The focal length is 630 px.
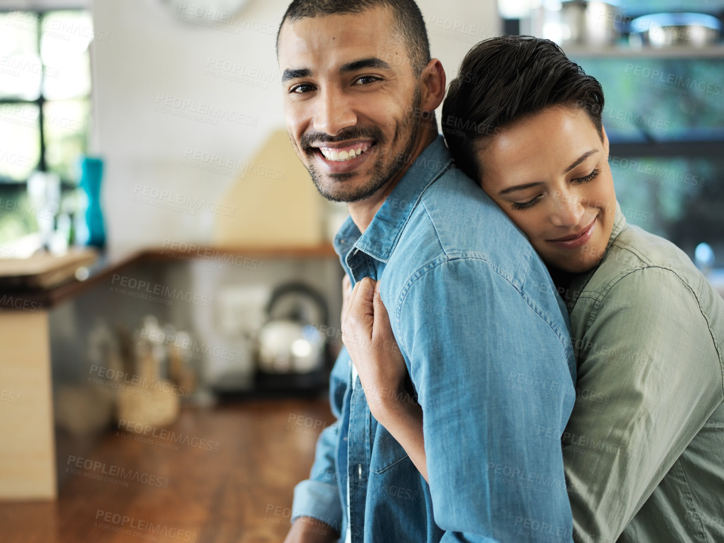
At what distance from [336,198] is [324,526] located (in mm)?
568

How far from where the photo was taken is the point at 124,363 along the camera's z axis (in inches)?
84.4

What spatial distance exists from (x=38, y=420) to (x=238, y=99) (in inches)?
54.2

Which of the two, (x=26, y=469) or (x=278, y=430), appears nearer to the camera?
(x=26, y=469)

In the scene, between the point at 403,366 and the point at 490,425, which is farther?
the point at 403,366

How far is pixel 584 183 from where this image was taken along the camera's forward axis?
30.9 inches

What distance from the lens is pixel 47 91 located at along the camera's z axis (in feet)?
9.04

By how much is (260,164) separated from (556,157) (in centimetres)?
170

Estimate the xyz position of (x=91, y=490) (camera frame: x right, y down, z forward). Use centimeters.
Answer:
(-67, 54, 157)

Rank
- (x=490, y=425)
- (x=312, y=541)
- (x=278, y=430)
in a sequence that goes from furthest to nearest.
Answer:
(x=278, y=430)
(x=312, y=541)
(x=490, y=425)

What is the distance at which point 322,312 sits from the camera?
2410mm

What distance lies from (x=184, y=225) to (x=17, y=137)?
3.34 feet

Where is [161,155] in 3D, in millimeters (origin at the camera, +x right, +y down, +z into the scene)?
(-768, -445, 2420)

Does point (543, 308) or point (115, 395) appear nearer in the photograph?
point (543, 308)

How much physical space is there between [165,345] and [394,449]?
5.68ft

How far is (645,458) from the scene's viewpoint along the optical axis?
2.11 feet

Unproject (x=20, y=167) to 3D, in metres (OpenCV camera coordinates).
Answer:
(-1.54, -0.47, 2.85)

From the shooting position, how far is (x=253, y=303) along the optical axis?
98.1 inches

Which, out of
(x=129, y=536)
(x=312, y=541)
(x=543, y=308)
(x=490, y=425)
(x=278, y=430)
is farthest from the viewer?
(x=278, y=430)

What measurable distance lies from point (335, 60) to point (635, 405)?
1.72 feet

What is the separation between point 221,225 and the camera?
2.37 m

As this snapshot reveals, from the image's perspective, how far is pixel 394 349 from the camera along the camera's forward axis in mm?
732

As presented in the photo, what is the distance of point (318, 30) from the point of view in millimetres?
785
